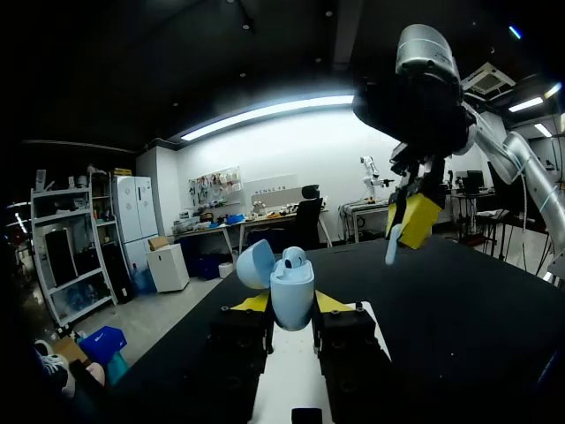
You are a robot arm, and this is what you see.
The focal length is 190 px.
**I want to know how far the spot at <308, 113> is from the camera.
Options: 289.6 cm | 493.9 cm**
289.6 cm

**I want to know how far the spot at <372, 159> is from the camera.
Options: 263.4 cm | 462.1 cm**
263.4 cm

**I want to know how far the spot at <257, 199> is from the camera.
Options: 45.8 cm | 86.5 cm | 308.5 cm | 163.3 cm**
308.5 cm

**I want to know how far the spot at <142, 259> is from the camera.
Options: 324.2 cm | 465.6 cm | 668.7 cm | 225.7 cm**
225.7 cm

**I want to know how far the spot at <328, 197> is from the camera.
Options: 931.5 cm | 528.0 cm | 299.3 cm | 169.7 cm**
299.3 cm

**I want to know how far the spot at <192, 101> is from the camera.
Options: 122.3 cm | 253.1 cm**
253.1 cm

